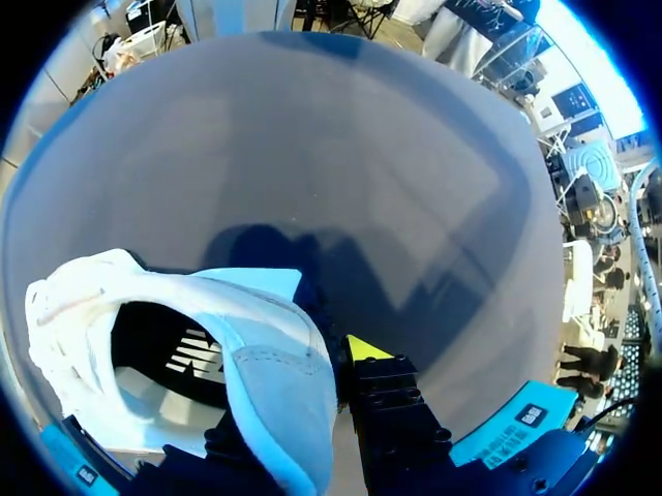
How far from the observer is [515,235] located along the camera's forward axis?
0.241 metres

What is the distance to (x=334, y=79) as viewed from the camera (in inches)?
7.48

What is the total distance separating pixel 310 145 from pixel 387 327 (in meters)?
0.175

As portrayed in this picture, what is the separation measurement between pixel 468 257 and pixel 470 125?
20.7 cm

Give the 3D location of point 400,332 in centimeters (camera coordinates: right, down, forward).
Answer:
(6.5, 7.2, 18.3)

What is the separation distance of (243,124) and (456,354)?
0.325 metres

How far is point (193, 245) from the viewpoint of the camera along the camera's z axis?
0.490 feet

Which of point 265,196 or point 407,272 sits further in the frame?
point 407,272

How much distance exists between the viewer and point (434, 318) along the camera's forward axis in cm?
19.3

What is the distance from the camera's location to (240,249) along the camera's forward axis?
0.519 ft

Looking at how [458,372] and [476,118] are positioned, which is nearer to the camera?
[458,372]

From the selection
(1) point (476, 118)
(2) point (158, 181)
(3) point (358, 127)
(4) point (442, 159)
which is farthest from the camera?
(1) point (476, 118)

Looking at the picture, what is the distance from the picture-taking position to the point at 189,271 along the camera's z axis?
147mm

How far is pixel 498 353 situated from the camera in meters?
0.218

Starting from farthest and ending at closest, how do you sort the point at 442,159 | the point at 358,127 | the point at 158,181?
the point at 442,159, the point at 358,127, the point at 158,181

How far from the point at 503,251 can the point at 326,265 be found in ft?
0.807

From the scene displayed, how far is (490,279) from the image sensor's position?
218 mm

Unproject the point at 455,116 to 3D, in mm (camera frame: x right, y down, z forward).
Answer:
(182, -197, 230)

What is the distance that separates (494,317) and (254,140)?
1.122 ft

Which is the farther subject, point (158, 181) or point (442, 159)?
point (442, 159)

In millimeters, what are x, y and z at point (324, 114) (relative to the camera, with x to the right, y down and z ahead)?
(-5, -136, 183)

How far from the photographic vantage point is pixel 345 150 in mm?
185

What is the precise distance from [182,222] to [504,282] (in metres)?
0.372
